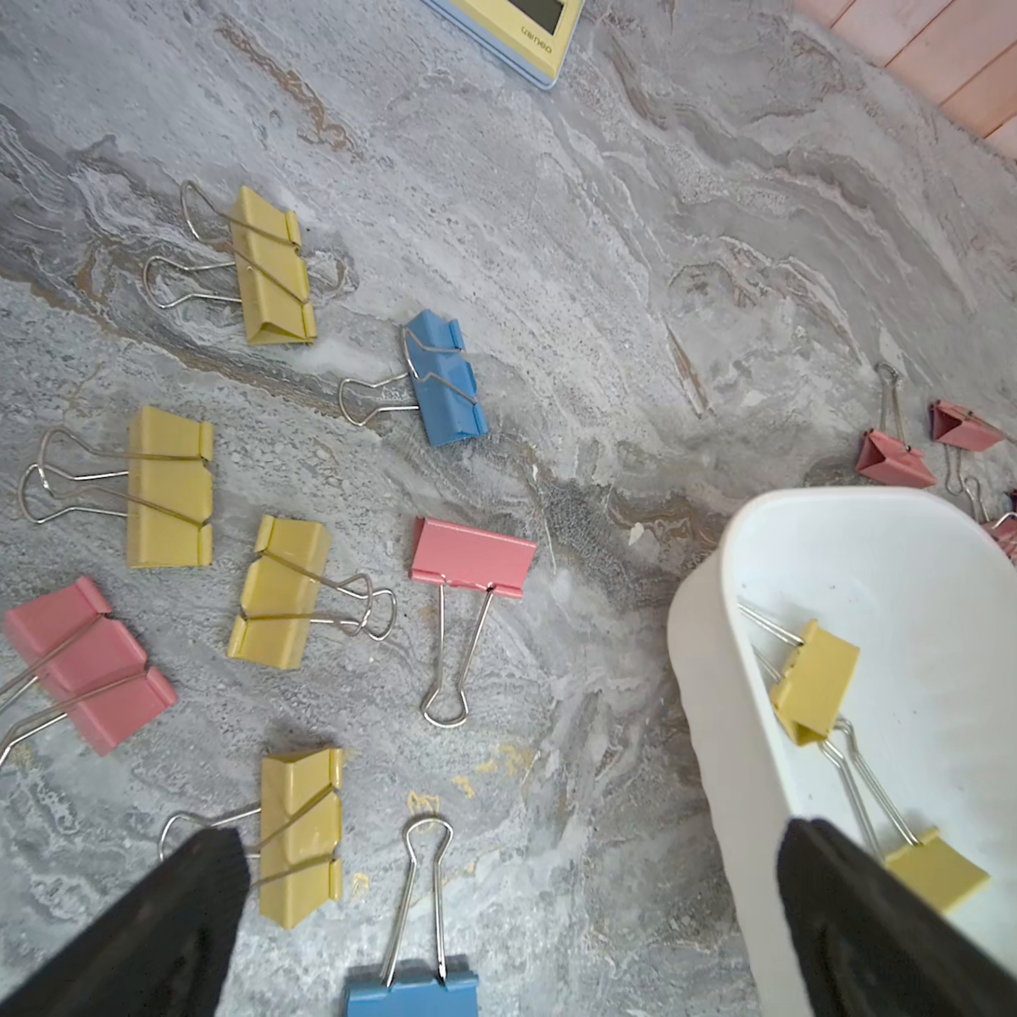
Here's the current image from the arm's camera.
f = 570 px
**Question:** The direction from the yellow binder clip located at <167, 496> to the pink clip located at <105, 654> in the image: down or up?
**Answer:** down

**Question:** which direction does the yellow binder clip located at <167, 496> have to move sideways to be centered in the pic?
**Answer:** right

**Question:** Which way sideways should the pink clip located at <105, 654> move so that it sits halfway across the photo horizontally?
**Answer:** right

